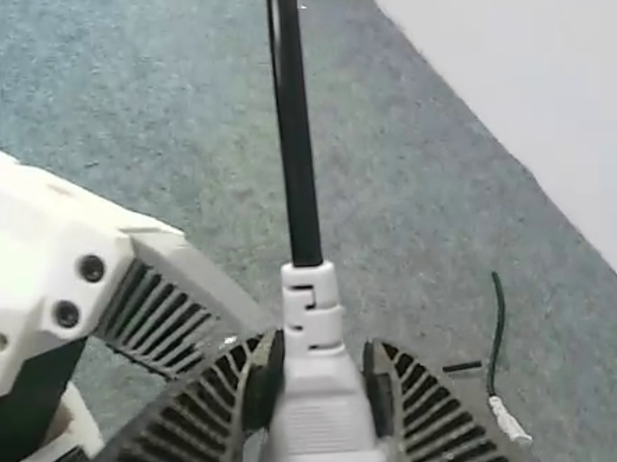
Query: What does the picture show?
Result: A gripper with ribbed fingers holds a white connector on a black cable above a grey-blue carpet, with another white robot part at the left.
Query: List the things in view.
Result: Ribbed gripper fingers, a white connector with a black cable, a white robot part, a dark cord with a white end, a small dark strip, carpet and a white surface.
Query: ok so the white plug at (316, 412) and pixel (257, 77), which one is further away from the camera in this shot
Result: Pixel (257, 77).
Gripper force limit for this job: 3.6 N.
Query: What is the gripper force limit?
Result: 3.6 N
Query: From the viewpoint of this shot, is pixel (485, 187) under 10in away?
Result: No.
Query: distance camera pixel (78, 141)
Result: ~20.2in.
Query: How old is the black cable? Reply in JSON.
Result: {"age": null, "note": "can't tell from the photo"}
